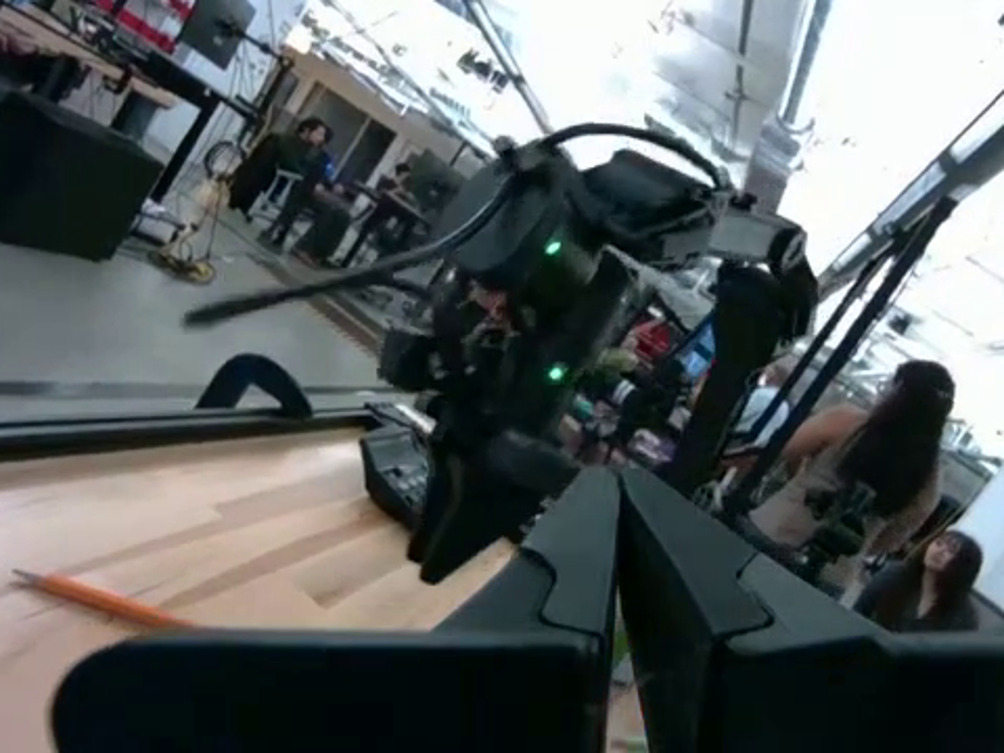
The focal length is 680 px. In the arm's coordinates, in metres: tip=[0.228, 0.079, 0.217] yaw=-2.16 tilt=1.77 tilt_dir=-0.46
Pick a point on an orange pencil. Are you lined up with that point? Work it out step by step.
Orange pencil: at (61, 586)
Where the gripper would land, going straight down: below the picture
Error right in the picture ≈ -0.163 m
Error up in the picture ≈ 0.218 m
Picture right, in the arm's axes = (cos(yaw), sin(yaw)) = (cos(-2.16), sin(-2.16)) = (-0.556, -0.831)
Picture up, in the arm's axes = (-sin(yaw), cos(yaw)) = (0.831, -0.556)
Move = error right * picture right + error up * picture up = -0.163 * (-0.556, -0.831) + 0.218 * (0.831, -0.556) = (0.272, 0.014) m
New position = tip + move = (0.228, 0.079) + (0.272, 0.014) = (0.500, 0.093) m
Distance to move = sqrt(0.272^2 + 0.014^2) = 0.272 m
Lined up (within 0.02 m)? 0.272 >= 0.02, so no
